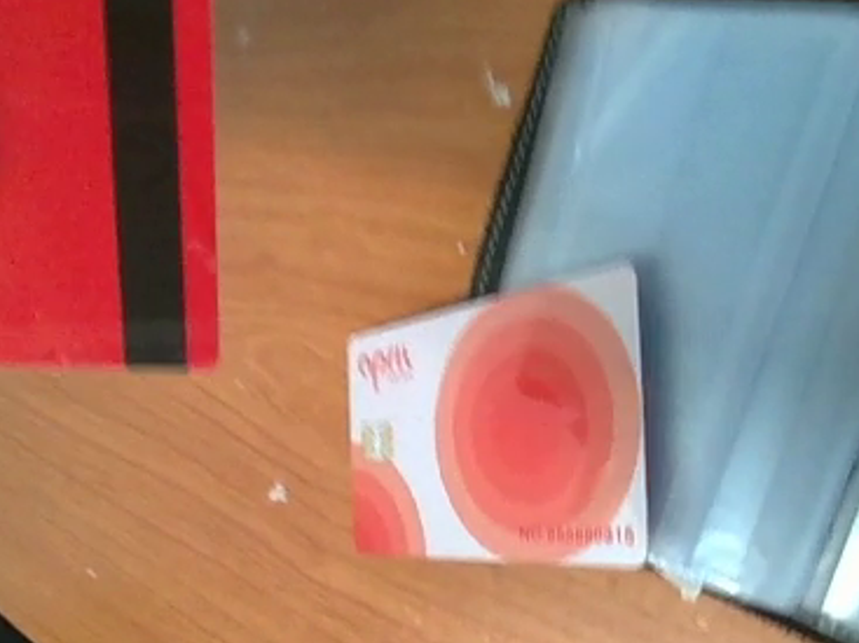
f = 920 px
Input: Horizontally in the image, is the red credit card at pixel x=55, y=17 on the left or the right of the white-orange card at pixel x=497, y=412?
(1) left (2) right
Output: (1) left
Input: Is the measured width of the white-orange card at pixel x=497, y=412 below 5in?
(1) Yes (2) No
Output: (1) Yes
Input: To reach the white-orange card at pixel x=497, y=412 in this image, which way should the red credit card at pixel x=55, y=17 go vertically?
(1) up (2) down
Output: (2) down
